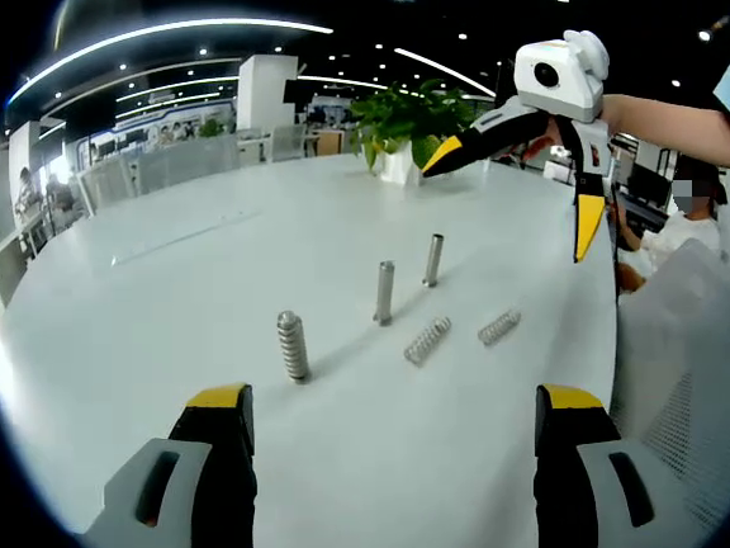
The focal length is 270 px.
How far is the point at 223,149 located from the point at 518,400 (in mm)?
1131

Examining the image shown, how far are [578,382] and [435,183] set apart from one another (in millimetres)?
697

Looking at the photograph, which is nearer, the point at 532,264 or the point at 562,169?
the point at 532,264

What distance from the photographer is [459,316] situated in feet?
0.81

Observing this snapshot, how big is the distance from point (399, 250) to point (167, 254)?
0.36 metres

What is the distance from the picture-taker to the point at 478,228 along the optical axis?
449 mm

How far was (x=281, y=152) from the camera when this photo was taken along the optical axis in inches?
108.42

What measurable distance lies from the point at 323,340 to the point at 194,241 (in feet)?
1.03

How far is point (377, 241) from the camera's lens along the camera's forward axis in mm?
383

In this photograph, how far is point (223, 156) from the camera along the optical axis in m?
0.87

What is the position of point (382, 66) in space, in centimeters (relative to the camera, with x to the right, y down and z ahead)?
(25.7, -444.4, 450.7)

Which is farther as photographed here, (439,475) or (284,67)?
(284,67)

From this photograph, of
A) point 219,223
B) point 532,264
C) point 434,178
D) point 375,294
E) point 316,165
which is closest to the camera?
point 375,294

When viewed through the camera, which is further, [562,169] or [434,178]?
[562,169]

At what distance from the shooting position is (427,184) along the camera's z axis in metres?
0.72

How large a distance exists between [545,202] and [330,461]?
0.93 metres

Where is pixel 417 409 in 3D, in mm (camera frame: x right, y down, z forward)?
(34, 92, 163)

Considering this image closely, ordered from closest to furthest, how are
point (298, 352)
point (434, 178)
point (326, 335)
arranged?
point (298, 352)
point (326, 335)
point (434, 178)

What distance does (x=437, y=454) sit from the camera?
0.434 ft

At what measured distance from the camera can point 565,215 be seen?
624 mm

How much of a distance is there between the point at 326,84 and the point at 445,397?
6.33 metres

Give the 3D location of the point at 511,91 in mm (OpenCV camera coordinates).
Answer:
(942, -1224, 1287)

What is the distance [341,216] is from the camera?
46.6 cm
